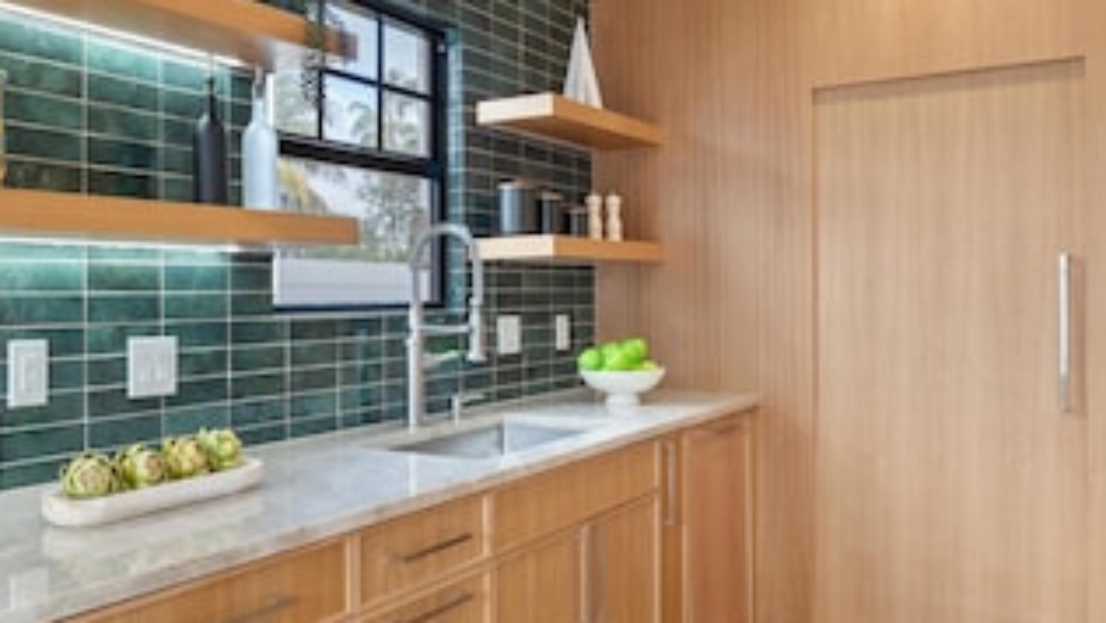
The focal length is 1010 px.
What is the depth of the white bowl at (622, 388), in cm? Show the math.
Endpoints: (581, 379), (666, 371)
Physical size ≈ 27.1 cm
Size in pixels = √((666 − 581)² + (379 − 371)²) = 85 px
Distance from the camera = focal length × physical size / size in pixels = 1010 × 27.1 / 85 = 322.0 cm
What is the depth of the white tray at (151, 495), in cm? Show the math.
Endpoints: (41, 514), (262, 478)
Physical size ≈ 36.5 cm
Size in pixels = √((262 − 41)² + (514 − 478)²) = 224 px
Distance from the camera = focal length × physical size / size in pixels = 1010 × 36.5 / 224 = 164.6 cm
